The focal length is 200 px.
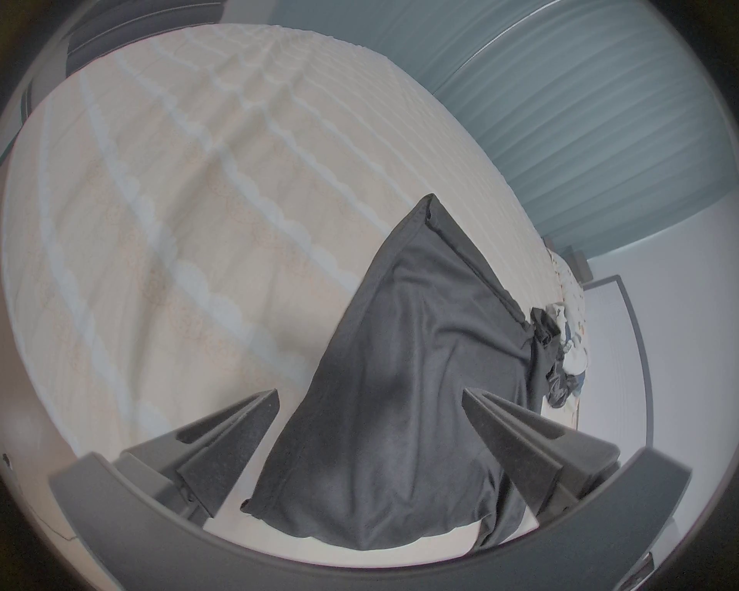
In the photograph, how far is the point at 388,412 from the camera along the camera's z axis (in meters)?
0.137

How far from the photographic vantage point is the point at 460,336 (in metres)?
0.211

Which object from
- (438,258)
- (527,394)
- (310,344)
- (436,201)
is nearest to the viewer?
(310,344)

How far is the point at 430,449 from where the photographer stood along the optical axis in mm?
146

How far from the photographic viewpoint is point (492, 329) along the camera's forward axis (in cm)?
25.3

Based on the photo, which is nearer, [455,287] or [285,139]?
[285,139]

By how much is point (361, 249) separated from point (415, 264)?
61mm

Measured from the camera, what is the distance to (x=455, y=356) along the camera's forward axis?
196 mm

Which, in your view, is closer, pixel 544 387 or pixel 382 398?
pixel 382 398

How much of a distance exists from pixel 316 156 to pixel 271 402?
0.212 metres

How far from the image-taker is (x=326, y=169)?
17.5cm

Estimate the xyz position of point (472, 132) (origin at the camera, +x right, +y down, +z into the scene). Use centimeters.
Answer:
(67.6, -106.8, 99.2)

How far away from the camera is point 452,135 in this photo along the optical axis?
0.527 m

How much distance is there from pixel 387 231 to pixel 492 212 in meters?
0.421

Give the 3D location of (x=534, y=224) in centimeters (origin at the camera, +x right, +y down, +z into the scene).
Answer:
(126.7, -54.1, 120.5)

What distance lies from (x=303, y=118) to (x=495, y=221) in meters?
0.467

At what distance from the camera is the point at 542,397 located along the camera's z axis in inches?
11.28

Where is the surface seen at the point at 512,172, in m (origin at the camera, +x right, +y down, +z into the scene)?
(0.979, -0.835, 1.042)

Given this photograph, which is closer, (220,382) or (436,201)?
(220,382)

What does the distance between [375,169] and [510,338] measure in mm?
325

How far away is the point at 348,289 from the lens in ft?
0.497

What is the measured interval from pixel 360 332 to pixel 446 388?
109 millimetres

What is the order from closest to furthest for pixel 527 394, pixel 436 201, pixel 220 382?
pixel 220 382
pixel 436 201
pixel 527 394
